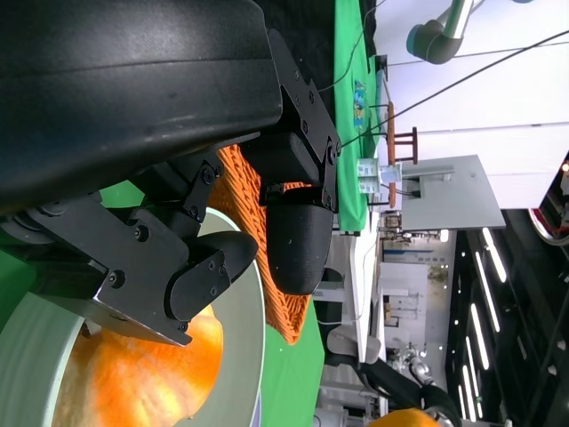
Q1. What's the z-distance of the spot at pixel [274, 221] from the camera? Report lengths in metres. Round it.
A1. 0.14

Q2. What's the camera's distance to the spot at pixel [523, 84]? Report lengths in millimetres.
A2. 1571

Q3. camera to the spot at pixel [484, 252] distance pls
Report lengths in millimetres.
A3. 5562

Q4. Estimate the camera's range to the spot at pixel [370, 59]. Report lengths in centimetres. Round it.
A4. 120

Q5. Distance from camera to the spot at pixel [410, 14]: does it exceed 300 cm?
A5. No

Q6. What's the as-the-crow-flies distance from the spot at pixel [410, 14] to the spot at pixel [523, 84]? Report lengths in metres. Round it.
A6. 0.61

